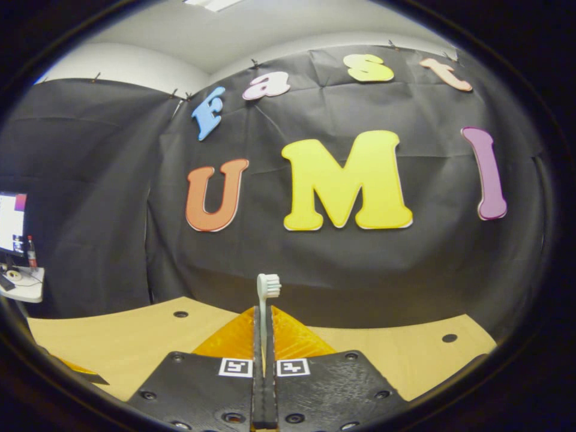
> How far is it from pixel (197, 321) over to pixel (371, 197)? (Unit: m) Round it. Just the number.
0.69
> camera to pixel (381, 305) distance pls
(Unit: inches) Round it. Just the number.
17
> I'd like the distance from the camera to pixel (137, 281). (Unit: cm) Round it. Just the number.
76
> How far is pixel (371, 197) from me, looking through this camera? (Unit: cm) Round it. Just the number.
48
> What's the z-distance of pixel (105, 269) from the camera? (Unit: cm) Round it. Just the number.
62
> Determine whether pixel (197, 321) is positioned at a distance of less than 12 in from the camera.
No
